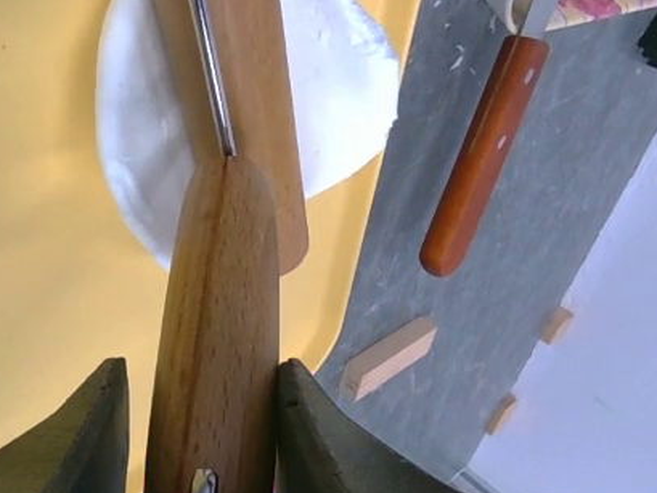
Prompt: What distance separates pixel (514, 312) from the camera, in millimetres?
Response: The camera is 640 mm from pixel (514, 312).

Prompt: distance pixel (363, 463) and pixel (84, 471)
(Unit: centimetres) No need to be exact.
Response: Around 4 cm, point to point.

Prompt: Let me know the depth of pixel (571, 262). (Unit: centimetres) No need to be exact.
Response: Close to 69 cm.

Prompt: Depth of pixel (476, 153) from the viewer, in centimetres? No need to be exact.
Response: About 34 cm from the camera.

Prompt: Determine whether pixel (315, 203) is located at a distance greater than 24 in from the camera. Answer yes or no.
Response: no

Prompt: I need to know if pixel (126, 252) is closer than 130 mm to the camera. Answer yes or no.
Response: no

